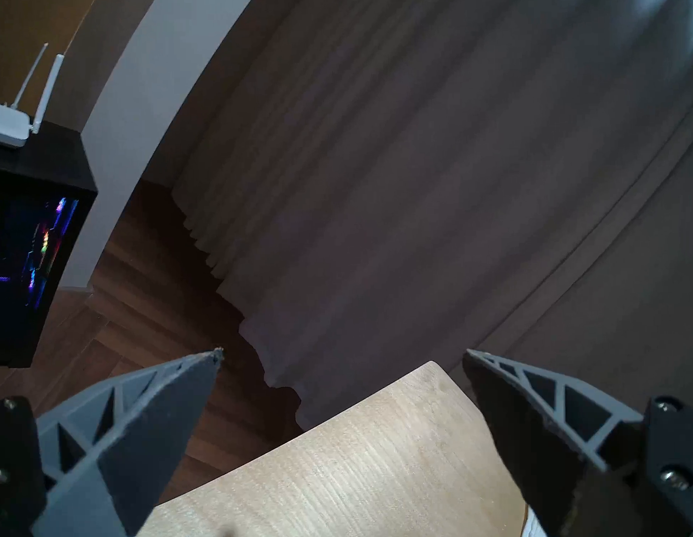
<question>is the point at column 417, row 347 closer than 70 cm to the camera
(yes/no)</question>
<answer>no</answer>
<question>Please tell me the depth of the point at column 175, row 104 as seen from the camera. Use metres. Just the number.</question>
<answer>0.870</answer>
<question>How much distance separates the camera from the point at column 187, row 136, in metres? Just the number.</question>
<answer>1.827</answer>
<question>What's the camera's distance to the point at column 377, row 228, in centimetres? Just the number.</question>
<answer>125.5</answer>
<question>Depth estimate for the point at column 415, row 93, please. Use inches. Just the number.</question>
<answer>48.6</answer>
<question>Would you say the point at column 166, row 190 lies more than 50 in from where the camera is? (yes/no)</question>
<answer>yes</answer>
